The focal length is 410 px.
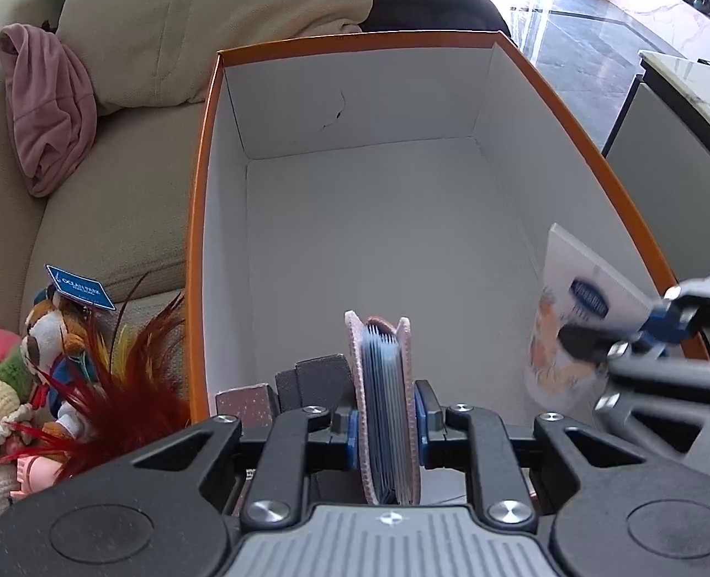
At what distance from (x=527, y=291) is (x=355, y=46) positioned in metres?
0.219

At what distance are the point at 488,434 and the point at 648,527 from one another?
0.045m

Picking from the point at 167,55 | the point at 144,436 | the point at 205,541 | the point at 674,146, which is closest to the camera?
the point at 205,541

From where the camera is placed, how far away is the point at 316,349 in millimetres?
264

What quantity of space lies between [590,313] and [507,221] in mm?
171

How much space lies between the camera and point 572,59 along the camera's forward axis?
129.6 cm

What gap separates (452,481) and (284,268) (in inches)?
7.22

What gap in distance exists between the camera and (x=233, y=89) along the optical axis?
10.72 inches

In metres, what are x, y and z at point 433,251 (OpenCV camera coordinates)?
(0.057, -0.027, 0.298)

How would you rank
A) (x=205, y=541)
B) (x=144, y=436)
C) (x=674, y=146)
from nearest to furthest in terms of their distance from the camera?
(x=205, y=541), (x=144, y=436), (x=674, y=146)

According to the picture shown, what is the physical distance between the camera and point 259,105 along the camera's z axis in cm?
29.2

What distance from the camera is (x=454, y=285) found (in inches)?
11.16

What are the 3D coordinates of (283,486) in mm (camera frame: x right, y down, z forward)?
(-14, 36, 68)

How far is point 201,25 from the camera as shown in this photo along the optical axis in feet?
1.205

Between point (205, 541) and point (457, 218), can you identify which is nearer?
point (205, 541)

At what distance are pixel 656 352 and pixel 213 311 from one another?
0.180 m

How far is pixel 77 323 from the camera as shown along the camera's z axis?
23.3cm

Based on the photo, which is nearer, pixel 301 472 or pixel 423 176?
pixel 301 472

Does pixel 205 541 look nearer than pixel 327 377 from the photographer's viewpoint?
Yes

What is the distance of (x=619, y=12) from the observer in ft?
5.588

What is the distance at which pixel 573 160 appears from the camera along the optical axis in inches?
8.50

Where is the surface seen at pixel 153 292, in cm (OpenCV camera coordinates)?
(-16.6, 0.3, 30.9)

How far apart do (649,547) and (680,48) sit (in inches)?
101.71
